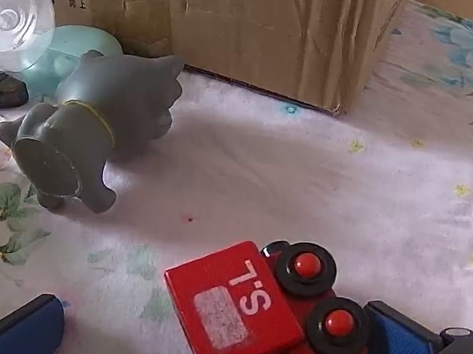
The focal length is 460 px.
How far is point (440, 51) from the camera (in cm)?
27.1
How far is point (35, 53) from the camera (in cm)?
19.8
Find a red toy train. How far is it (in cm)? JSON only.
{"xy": [267, 328], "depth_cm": 12.0}
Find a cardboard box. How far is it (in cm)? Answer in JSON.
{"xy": [271, 18], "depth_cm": 19.2}
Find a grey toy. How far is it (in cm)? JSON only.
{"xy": [113, 103], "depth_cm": 16.8}
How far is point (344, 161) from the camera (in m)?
0.201
